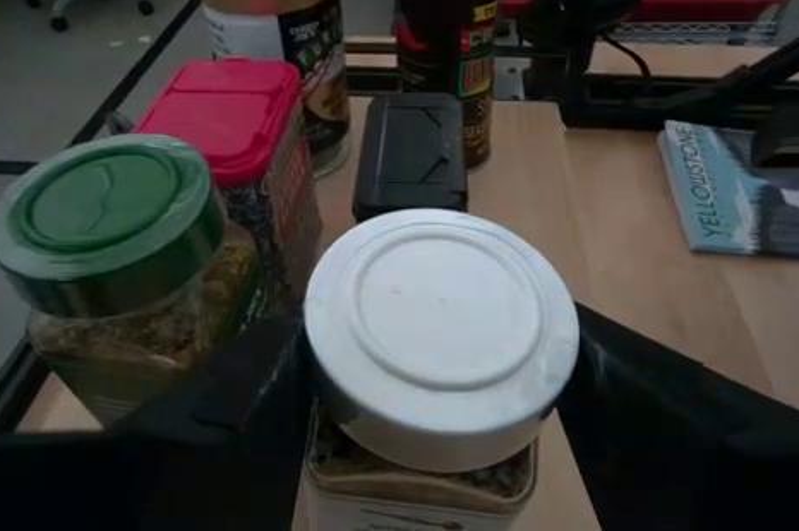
[request] In a selfie-style mirrored version of this photo, is the green-lidded jar located at [122, 254] on the right side?
[reply] yes
[request] In the picture, if the green-lidded jar located at [122, 254] slid a little to the right, would the sideways gap between the green-lidded jar located at [122, 254] and the white lid located at [443, 317] widen?
[reply] no
